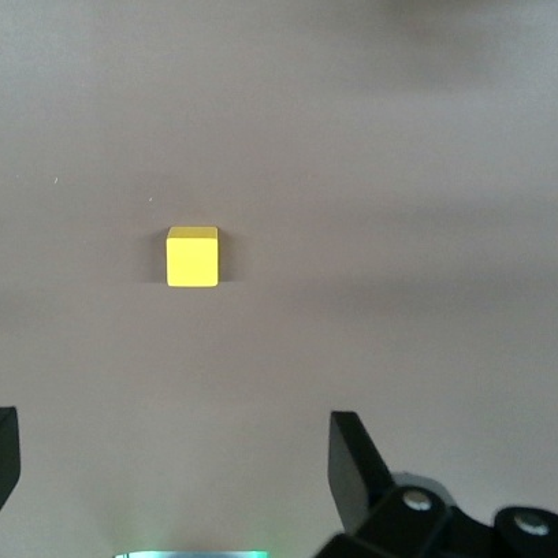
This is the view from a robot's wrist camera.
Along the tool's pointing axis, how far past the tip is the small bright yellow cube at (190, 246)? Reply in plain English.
The gripper's remaining advance to be level with the small bright yellow cube at (190, 246) is 35 cm.

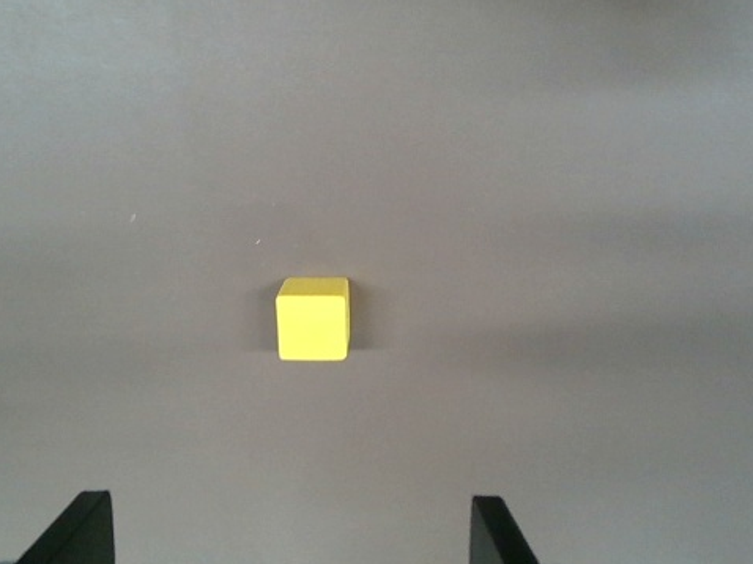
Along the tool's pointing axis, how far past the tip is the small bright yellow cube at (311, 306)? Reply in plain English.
The gripper's remaining advance to be level with the small bright yellow cube at (311, 306) is 27 cm.

